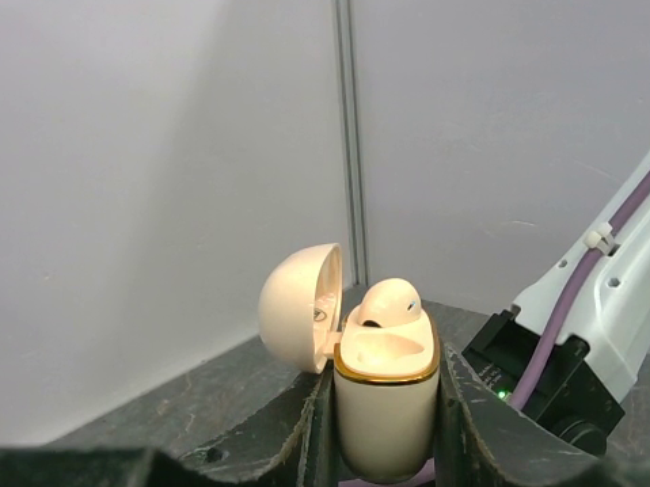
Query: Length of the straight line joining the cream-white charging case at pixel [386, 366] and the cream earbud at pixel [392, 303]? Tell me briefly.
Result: Straight line: 1 in.
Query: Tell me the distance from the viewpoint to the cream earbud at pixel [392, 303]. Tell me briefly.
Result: It's roughly 5 in from the lens.
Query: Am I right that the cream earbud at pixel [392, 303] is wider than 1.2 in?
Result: no
